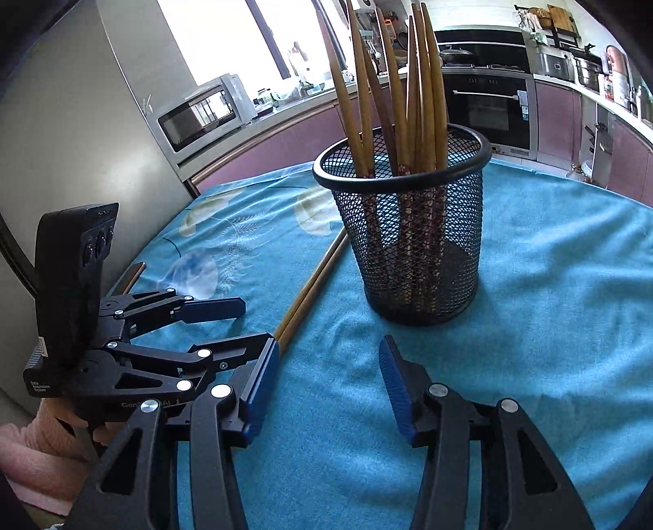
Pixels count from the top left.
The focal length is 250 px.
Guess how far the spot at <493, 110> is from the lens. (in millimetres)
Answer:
The camera sees the spot at <493, 110> at a depth of 1358 millimetres.
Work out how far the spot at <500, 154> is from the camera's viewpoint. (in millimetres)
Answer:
The distance from the camera to the spot at <500, 154> is 1598 millimetres.
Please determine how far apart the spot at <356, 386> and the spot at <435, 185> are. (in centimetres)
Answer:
In the real scene, the spot at <356, 386> and the spot at <435, 185> are separated by 11.1 centimetres, point to point.
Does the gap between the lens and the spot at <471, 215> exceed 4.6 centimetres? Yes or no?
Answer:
yes
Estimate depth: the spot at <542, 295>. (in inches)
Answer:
From the viewpoint of this photo, the spot at <542, 295> is 4.8 inches away.
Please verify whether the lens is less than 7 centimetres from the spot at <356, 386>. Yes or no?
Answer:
no
